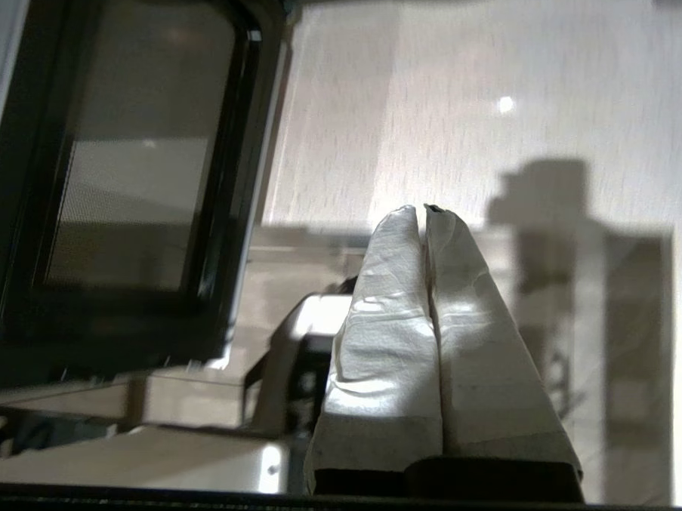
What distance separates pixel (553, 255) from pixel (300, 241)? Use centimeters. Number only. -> 24.9
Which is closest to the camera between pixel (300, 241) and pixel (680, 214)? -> pixel (680, 214)
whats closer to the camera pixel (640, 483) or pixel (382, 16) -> pixel (640, 483)
